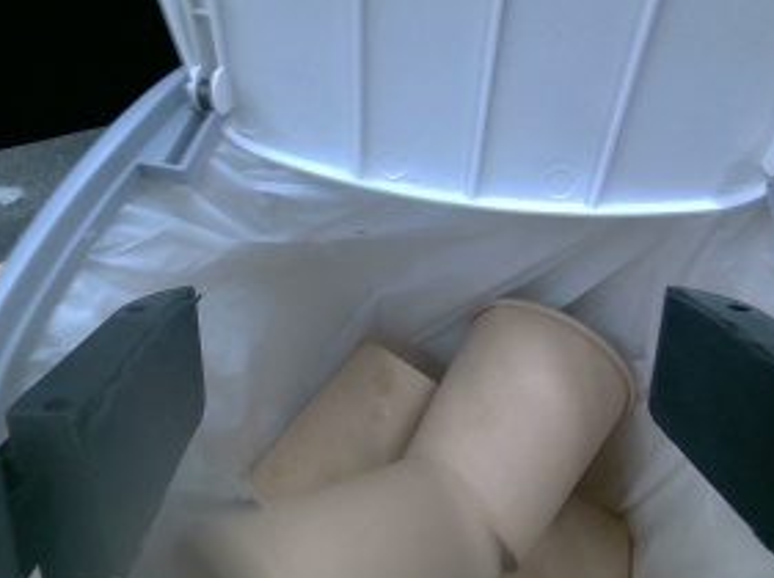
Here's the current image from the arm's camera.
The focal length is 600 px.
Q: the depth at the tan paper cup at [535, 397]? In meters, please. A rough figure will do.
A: 0.22 meters
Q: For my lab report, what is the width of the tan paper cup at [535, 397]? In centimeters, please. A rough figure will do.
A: 6 centimeters
